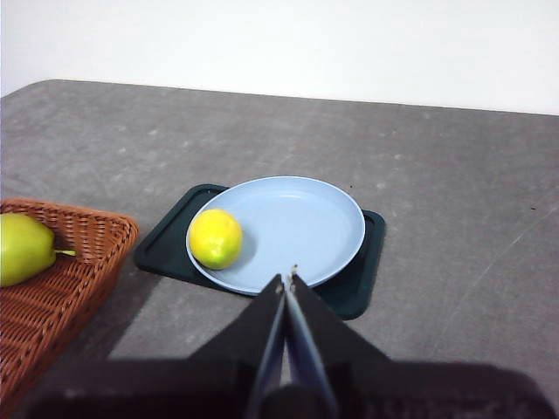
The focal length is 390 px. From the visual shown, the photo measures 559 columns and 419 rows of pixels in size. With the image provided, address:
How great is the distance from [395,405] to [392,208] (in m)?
0.473

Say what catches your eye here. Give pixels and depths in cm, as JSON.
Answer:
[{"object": "plate", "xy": [306, 219], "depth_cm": 47.7}]

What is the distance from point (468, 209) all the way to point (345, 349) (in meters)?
0.469

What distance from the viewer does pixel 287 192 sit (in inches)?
20.03

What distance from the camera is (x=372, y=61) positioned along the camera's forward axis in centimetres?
71.9

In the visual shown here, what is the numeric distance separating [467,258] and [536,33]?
0.432 m

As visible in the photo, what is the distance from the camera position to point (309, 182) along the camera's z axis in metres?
0.505

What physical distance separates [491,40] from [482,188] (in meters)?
0.284

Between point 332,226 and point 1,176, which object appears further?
point 1,176

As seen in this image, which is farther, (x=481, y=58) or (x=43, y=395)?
(x=481, y=58)

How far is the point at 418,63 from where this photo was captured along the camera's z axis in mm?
699

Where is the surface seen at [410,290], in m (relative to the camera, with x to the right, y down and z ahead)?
(0.127, 0.084, 0.403)

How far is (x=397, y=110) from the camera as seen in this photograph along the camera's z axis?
2.389 feet

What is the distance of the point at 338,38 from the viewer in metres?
0.713

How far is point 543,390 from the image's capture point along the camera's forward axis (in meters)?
0.317

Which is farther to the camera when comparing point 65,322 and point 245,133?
point 245,133

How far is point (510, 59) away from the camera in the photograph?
656mm

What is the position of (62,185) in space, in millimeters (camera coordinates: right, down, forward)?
(-329, -33, 582)
